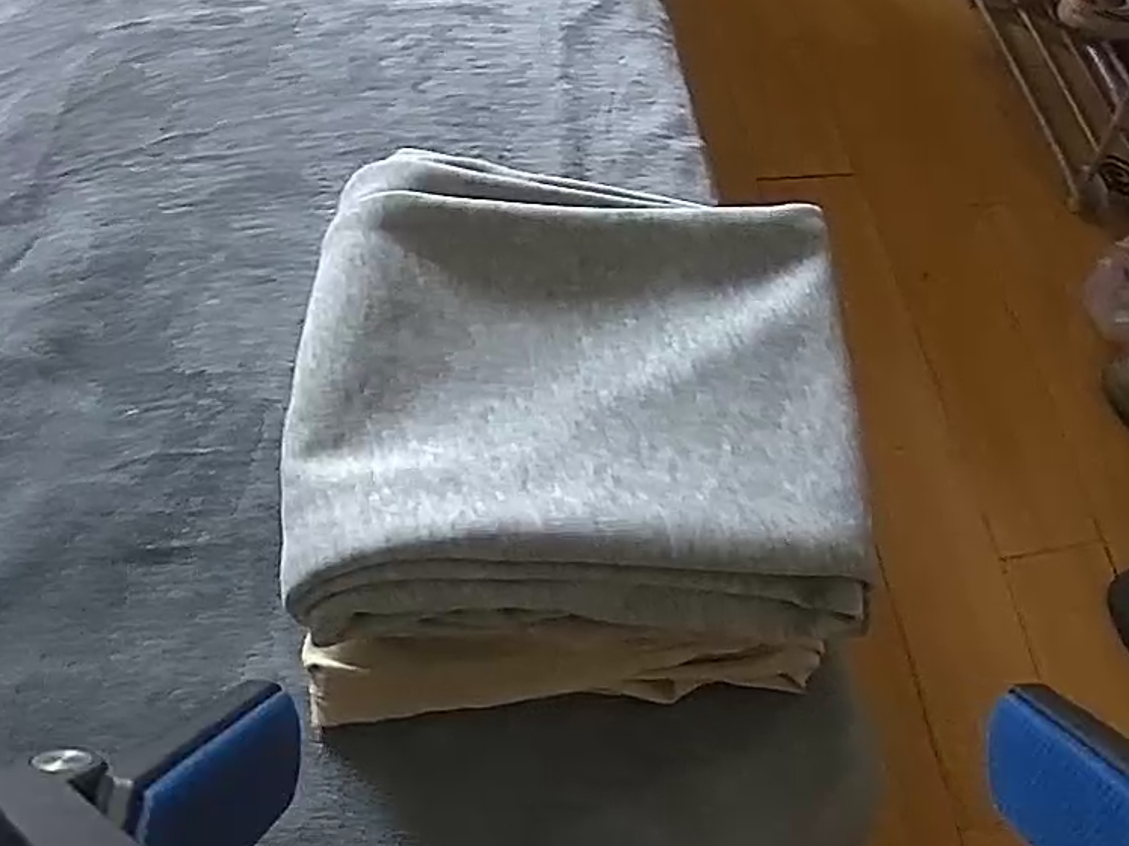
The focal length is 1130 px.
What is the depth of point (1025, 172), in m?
1.409
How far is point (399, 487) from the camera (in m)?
0.410
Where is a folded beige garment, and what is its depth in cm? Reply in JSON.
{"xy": [547, 680], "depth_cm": 42.2}
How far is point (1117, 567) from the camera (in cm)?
112.8
